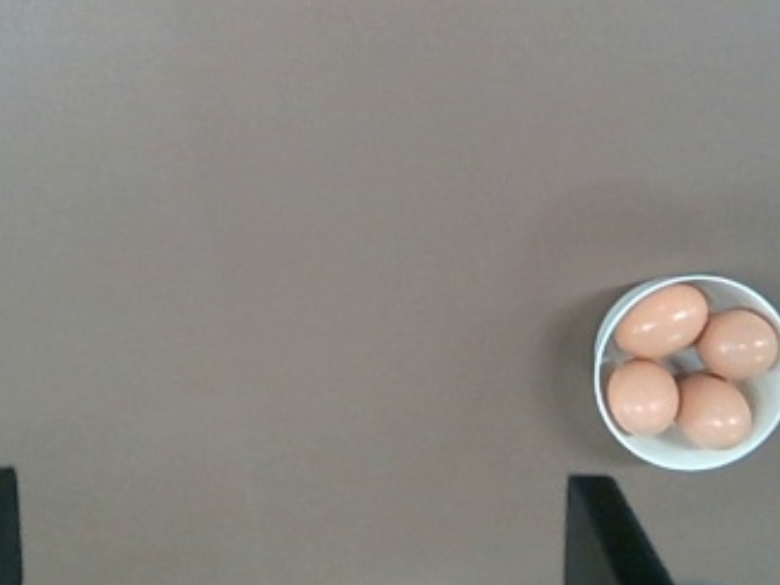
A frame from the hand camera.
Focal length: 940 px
Do I correct left or right to get aligned with the brown egg @ <737, 345>?
Answer: right
The bowl @ <670, 451>, relative to the gripper: left side or right side?
Answer: right
What's the approach distance from the fingertips to the bowl @ <670, 451>? In centimetres, please. Roughly is fine. Spell it out.
Answer: thirty-six centimetres
